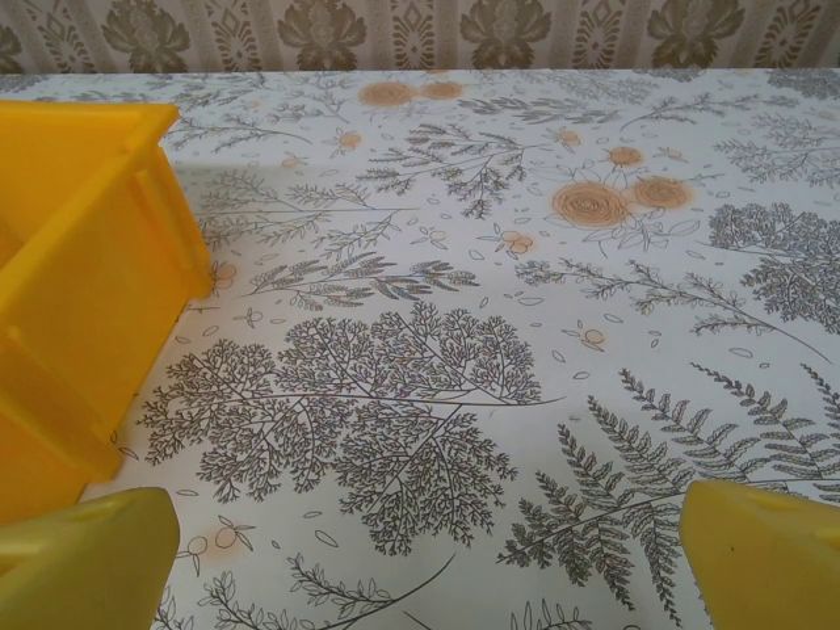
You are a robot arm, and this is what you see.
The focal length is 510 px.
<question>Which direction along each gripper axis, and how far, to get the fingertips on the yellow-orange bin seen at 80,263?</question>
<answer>110 millimeters to the left, 18 millimeters up, 85 millimeters forward.</answer>
